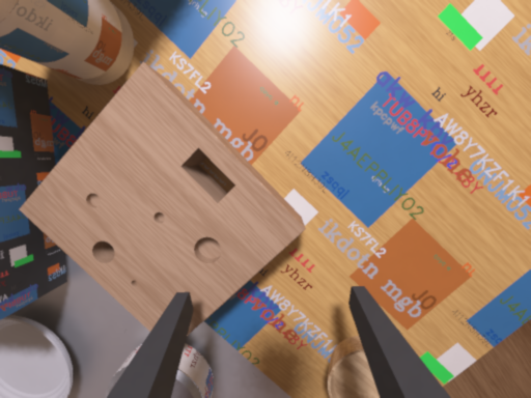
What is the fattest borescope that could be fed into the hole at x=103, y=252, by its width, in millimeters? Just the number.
17
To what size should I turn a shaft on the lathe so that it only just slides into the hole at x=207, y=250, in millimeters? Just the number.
19
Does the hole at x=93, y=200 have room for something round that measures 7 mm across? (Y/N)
Y
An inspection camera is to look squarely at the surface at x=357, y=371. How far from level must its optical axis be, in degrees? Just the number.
90
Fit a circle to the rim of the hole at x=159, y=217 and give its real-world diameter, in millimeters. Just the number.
8
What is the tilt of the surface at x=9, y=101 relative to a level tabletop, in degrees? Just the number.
90
